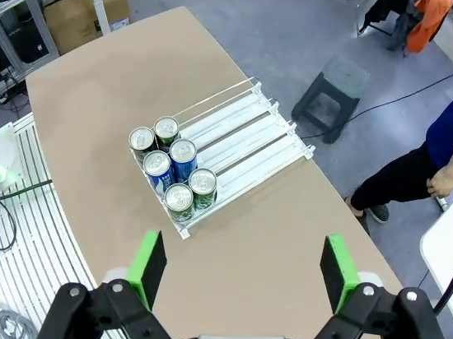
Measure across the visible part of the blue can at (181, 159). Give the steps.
Physical size ≈ 4.5 cm
Opposite edges: (173, 162), (196, 156)
Size in pixels = sqrt((196 - 173)^2 + (162 - 156)^2) = 24 px
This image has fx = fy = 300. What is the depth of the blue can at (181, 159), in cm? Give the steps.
Distance = focal length * physical size / size in pixels = 300 * 4.5 / 24 = 56.2 cm
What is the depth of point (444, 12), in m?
1.584
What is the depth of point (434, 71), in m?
2.289
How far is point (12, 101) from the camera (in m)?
1.661
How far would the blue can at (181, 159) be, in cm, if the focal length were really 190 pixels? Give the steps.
Distance = focal length * physical size / size in pixels = 190 * 4.5 / 24 = 35.6 cm
